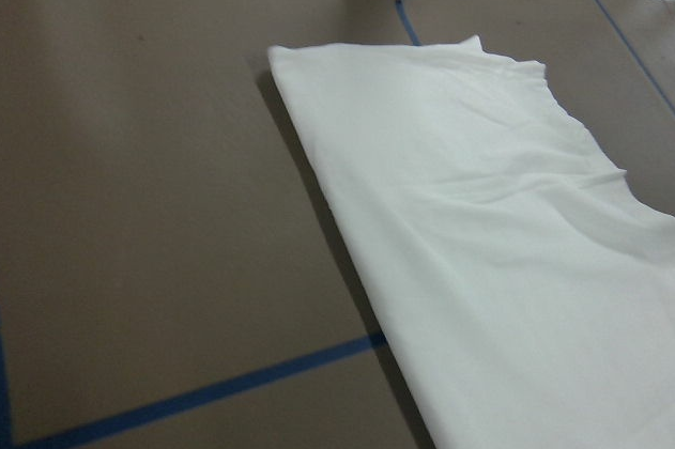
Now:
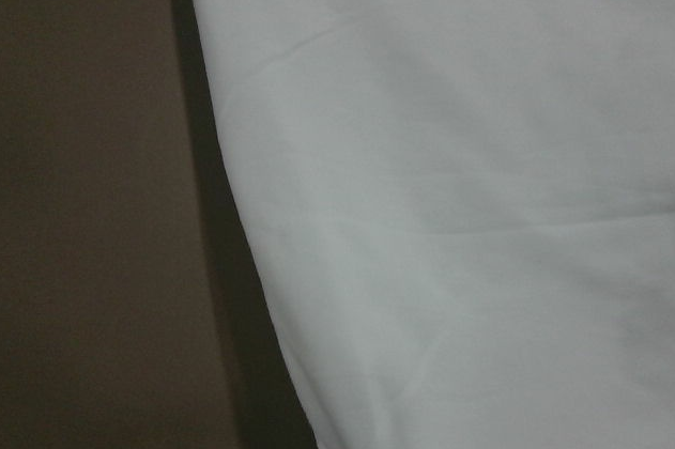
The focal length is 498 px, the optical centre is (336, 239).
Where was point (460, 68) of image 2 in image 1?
[544, 368]
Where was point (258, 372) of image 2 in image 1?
out of view
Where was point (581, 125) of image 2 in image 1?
[609, 380]
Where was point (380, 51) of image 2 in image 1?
[504, 375]
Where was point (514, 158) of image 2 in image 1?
[588, 418]
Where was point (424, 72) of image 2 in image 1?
[528, 379]
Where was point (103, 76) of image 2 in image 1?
out of view
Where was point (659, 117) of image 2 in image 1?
[639, 355]
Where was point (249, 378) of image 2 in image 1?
out of view
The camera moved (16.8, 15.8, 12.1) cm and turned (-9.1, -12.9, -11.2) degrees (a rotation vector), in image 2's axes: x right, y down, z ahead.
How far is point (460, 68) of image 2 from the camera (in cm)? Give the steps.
In image 1: (544, 368)
Lens distortion: small
With the camera's turn undone = (544, 368) rotated by (9.1, 12.9, 11.2) degrees = (655, 349)
Parallax in y = 349 - 68 = 281 px
Pixels from centre = 349 - 239 = 110 px
Depth = (focal length * move down - pixels from centre * move ahead) / parallax = (498 * 15.8 - 110 * 12.1) / 281 = (7868.4 - 1331) / 281 = 6537.4 / 281 = 23.3 cm
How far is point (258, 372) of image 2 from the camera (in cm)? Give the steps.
In image 1: out of view, so can't triangulate
Depth by eye ≈ 18.0 cm
